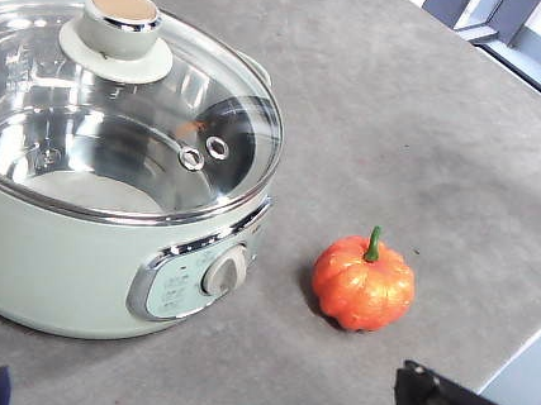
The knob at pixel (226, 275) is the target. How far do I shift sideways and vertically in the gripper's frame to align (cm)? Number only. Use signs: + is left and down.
[-1.3, 6.5]
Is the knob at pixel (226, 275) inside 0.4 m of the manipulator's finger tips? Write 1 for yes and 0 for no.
1
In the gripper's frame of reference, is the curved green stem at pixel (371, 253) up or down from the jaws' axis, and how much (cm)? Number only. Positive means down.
7.9
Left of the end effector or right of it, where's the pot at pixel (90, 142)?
left
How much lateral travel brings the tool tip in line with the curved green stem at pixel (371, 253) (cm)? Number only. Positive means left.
-13.3
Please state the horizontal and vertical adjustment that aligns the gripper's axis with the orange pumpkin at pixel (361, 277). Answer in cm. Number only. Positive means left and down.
[-12.2, 9.4]
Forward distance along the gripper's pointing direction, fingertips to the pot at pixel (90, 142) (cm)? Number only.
37.9
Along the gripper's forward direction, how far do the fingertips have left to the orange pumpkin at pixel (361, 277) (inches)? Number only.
11.9
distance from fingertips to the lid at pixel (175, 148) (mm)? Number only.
367
